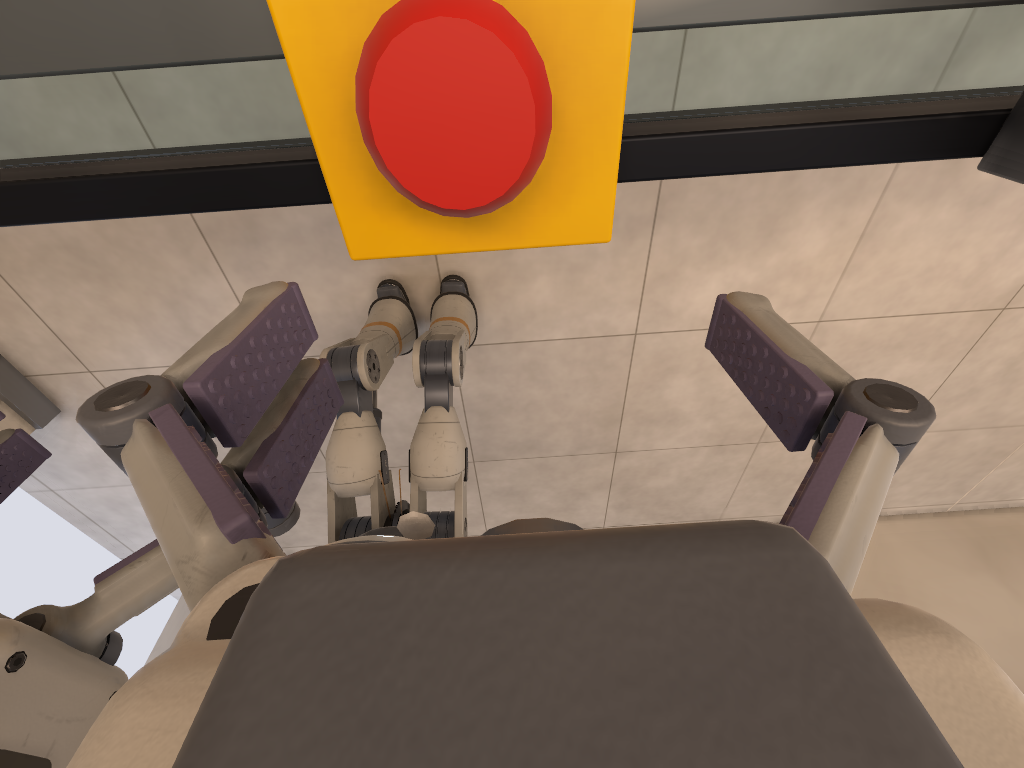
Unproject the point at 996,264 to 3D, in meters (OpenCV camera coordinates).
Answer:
(1.330, -0.328, 1.157)

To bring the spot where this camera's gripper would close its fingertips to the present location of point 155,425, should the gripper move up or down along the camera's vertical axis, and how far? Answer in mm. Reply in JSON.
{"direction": "down", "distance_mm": 23}

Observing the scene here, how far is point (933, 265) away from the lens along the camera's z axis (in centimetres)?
115.1

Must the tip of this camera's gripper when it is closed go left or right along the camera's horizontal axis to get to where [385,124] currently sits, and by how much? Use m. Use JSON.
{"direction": "left", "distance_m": 0.032}

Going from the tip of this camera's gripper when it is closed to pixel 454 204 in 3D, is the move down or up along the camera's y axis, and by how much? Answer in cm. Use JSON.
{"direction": "up", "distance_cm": 3.3}

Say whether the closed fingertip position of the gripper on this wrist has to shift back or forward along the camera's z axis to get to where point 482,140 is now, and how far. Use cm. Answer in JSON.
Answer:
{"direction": "back", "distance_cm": 2.7}

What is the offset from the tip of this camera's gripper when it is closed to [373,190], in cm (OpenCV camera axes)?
(-5.3, -5.7, 2.7)

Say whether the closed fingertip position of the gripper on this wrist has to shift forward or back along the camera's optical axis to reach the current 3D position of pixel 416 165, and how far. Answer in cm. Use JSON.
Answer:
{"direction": "back", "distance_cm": 2.4}

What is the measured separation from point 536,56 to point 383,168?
46 mm

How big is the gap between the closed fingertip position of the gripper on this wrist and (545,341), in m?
1.146

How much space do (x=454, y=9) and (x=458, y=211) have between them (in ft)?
0.138

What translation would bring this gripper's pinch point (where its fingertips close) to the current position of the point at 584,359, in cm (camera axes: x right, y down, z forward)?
(22.6, -6.1, 118.7)

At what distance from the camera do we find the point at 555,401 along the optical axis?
1.434 m

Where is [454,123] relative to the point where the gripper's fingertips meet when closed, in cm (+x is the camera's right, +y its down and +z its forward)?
(-1.5, -4.7, -3.0)

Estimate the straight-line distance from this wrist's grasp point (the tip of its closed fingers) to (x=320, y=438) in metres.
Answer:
0.067

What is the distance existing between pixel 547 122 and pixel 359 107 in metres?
0.047

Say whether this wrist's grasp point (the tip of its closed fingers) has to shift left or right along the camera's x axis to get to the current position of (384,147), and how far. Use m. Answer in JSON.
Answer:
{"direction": "left", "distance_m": 0.033}

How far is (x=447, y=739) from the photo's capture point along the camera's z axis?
0.64 inches

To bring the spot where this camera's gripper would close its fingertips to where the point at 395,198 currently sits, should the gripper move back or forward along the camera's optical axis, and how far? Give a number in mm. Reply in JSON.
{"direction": "forward", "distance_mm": 29}

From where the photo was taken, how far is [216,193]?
0.653ft
